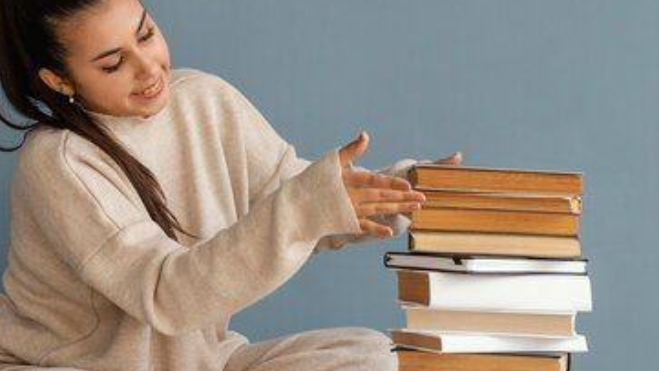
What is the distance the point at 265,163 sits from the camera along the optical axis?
7.54 feet

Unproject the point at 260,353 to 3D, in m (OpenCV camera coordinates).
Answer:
(-0.10, 0.24, 2.26)

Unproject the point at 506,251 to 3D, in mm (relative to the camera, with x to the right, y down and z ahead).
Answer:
(204, 76, 1828)

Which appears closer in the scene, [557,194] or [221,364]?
[557,194]

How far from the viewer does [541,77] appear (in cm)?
255

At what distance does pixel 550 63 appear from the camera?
2.55 meters

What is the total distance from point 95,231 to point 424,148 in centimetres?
73

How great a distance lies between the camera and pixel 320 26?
2.53 meters

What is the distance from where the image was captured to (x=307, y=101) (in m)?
2.52

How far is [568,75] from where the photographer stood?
8.39 feet

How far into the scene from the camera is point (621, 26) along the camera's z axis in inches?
101

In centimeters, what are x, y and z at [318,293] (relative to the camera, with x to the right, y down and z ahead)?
(-2, 17, 254)

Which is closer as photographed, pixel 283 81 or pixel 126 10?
pixel 126 10

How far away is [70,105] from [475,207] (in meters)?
0.61

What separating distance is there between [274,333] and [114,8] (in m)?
0.71

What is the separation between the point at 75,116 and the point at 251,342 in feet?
1.96

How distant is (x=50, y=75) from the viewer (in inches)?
82.2

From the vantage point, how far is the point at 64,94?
2.11 m

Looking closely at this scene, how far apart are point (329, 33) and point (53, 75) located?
0.58 meters

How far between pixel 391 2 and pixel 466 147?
0.26 m
